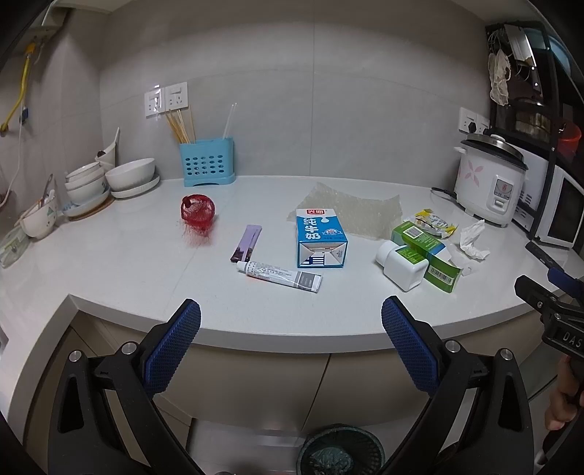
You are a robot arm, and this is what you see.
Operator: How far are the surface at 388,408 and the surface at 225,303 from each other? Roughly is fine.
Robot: 23 inches
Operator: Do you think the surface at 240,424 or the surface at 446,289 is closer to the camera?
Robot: the surface at 446,289
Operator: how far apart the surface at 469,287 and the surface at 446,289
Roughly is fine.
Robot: 2 inches
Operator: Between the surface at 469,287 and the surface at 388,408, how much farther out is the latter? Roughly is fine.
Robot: 8 inches
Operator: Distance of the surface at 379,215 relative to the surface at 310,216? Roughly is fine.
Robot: 7 inches
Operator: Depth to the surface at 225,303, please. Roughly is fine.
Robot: 10 inches
